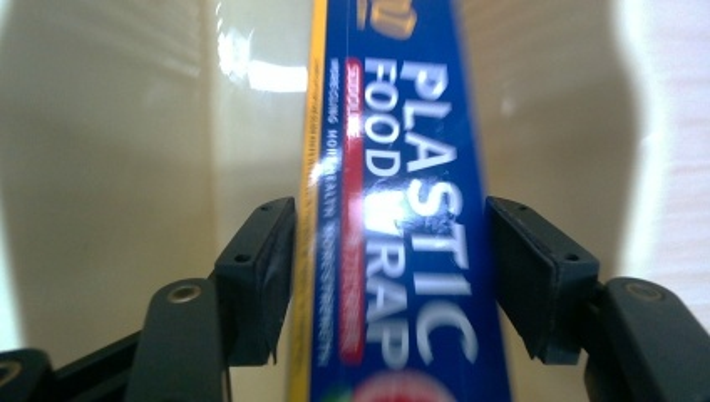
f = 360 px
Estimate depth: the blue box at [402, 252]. 8.9 cm.
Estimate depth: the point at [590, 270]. 7.0 cm.
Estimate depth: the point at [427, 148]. 10.0 cm.
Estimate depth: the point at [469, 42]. 23.2 cm.
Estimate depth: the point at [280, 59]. 21.7 cm.
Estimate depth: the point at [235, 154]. 22.5 cm.
